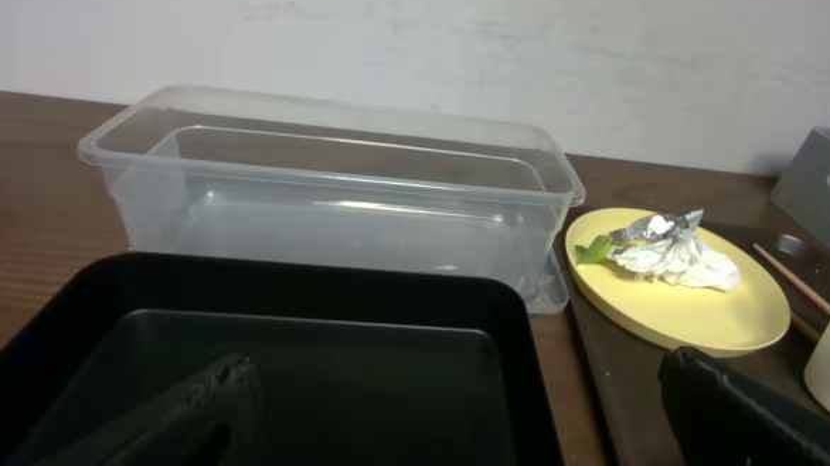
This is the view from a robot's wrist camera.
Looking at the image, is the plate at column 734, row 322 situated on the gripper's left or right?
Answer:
right
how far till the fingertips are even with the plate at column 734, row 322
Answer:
~226mm
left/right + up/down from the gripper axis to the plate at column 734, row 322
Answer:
227mm right, then 173mm down
